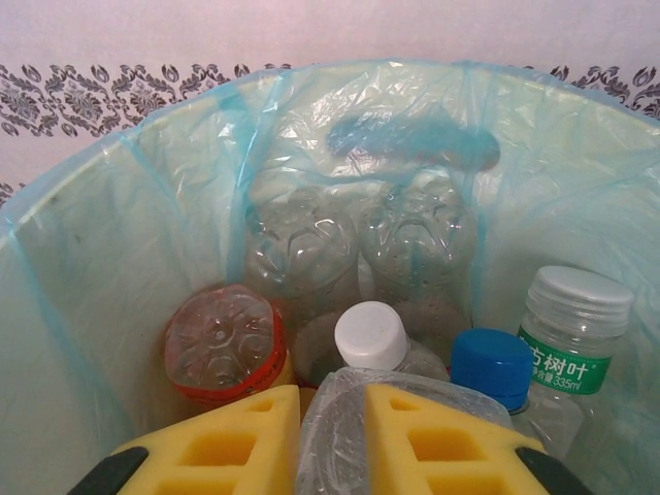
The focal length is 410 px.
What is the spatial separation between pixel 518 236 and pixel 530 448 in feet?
0.56

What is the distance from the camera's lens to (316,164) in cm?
21.5

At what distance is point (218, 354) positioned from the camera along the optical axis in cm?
20.1

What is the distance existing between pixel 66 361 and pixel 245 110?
0.416 ft

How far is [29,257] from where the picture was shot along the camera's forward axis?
134 millimetres

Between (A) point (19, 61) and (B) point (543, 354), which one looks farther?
(A) point (19, 61)

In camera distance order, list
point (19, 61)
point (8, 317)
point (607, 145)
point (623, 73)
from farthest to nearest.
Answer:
point (19, 61) > point (623, 73) > point (607, 145) > point (8, 317)

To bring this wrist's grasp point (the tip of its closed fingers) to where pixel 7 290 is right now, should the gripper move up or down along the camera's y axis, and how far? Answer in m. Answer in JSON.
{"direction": "up", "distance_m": 0.023}

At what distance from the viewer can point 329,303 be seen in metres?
0.23

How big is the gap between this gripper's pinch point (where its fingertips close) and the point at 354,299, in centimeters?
14.5

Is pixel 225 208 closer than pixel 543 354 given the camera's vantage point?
No

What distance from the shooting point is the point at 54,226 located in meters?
0.14

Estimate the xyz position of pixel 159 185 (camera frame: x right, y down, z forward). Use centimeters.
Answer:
(-7.3, -2.9, 17.3)

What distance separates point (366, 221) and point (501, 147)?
7.9 centimetres

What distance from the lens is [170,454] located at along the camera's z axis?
6.2cm

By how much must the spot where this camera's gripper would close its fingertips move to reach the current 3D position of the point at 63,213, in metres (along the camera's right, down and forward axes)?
(-0.096, -0.049, 0.050)

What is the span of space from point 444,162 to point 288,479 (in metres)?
0.18

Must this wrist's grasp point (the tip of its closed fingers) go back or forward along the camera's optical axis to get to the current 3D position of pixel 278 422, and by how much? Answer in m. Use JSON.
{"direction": "back", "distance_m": 0.021}

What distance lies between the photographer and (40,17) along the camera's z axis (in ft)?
0.97

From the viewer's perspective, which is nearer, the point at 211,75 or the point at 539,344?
the point at 539,344

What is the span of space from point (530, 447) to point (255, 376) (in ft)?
0.49

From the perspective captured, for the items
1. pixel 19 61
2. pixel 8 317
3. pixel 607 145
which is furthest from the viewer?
pixel 19 61

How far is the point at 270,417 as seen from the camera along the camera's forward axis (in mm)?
74

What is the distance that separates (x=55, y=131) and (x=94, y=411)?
0.32 metres

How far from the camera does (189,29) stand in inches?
11.57

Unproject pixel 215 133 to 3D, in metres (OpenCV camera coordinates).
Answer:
(-0.052, -0.053, 0.181)

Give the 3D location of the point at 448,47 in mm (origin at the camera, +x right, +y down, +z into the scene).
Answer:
(84, -146, 288)
